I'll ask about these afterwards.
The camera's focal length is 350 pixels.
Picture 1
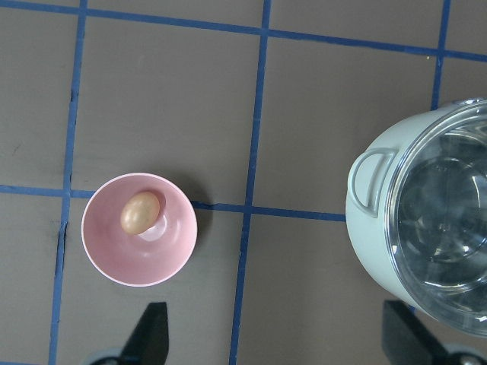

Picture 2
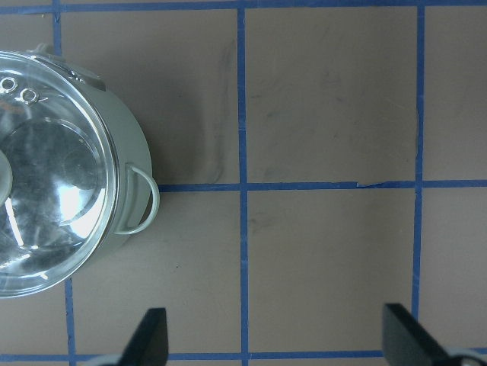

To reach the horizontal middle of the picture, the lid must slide right.
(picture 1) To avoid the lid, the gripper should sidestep left.
